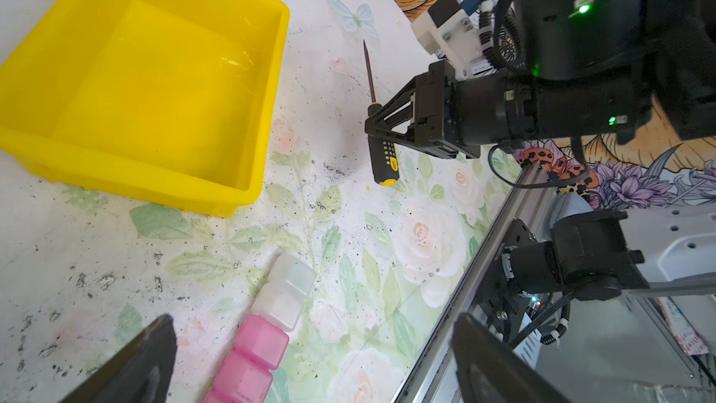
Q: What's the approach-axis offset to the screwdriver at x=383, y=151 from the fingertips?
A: ~226 millimeters
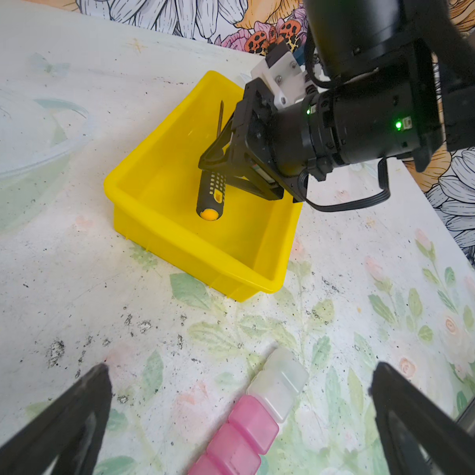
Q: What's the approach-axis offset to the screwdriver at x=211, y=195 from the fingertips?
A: ~198 millimeters
